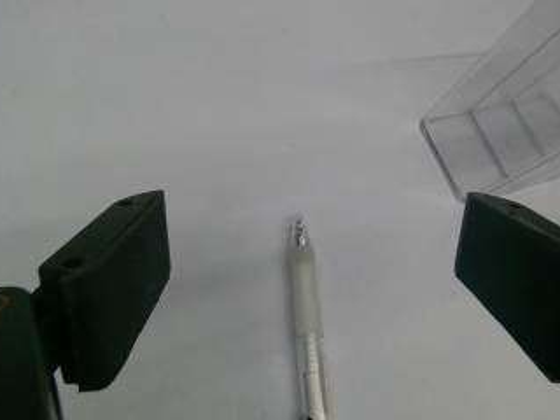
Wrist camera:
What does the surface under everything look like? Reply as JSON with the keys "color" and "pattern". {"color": "white", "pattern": "plain"}
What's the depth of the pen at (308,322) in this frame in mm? 166
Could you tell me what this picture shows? A pale pen lies on a plain white surface between two dark gripper fingers, with part of a clear plastic container at the upper right.
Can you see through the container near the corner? Yes, it's transparent.
